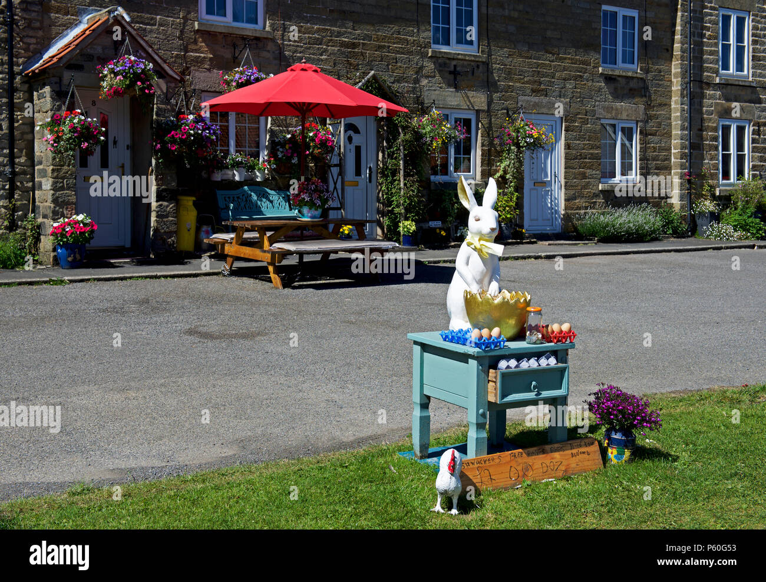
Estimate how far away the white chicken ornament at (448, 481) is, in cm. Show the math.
Edges: (452, 448), (443, 512)
True size ≈ 31.5 cm
Size in the image = √((452 − 443)² + (512 − 448)²) = 65 px
Focal length ≈ 830 px
Distance from the camera = focal length × true size ÷ size in the image = 830 × 31.5 ÷ 65 = 402.2 cm
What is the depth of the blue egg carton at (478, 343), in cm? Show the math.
Edges: (440, 333), (505, 344)
True size ≈ 35.8 cm
Size in the image = √((505 − 440)² + (344 − 333)²) = 66 px
Distance from the camera = focal length × true size ÷ size in the image = 830 × 35.8 ÷ 66 = 450.2 cm
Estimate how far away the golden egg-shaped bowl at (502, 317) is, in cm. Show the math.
Edges: (464, 300), (530, 300)
True size ≈ 37.5 cm
Size in the image = 530 − 464 = 66 px
Distance from the camera = focal length × true size ÷ size in the image = 830 × 37.5 ÷ 66 = 471.6 cm
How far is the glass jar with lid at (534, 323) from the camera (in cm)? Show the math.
Edges: (535, 306), (533, 344)
True size ≈ 21.3 cm
Size in the image = √((535 − 533)² + (344 − 306)²) = 38 px
Distance from the camera = focal length × true size ÷ size in the image = 830 × 21.3 ÷ 38 = 465.2 cm
